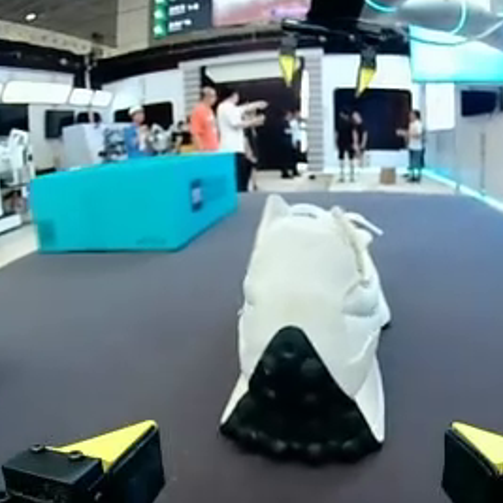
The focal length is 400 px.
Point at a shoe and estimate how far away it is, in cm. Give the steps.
Pixel: (306, 402)
Opposite edges: (239, 321), (377, 342)
Size in the image = sqrt((377 - 239)**2 + (342 - 321)**2) = 140 px
True size ~ 6.9 cm
Distance = focal length * true size / size in the image = 400 * 6.9 / 140 = 19.7 cm
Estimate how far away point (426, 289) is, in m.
0.427
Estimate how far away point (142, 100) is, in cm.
603.8
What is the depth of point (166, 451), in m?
0.202
